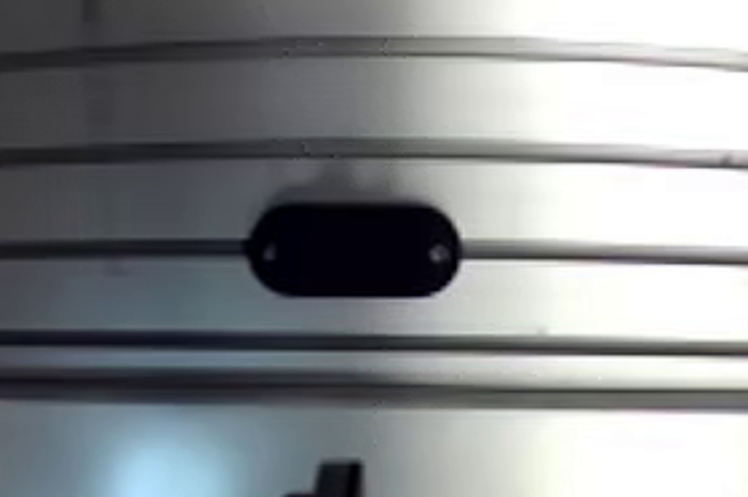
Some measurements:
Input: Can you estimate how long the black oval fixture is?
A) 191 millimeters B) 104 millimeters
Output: B
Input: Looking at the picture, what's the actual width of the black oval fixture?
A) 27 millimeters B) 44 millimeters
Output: B
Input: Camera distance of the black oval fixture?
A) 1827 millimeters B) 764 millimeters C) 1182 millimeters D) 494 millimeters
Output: D
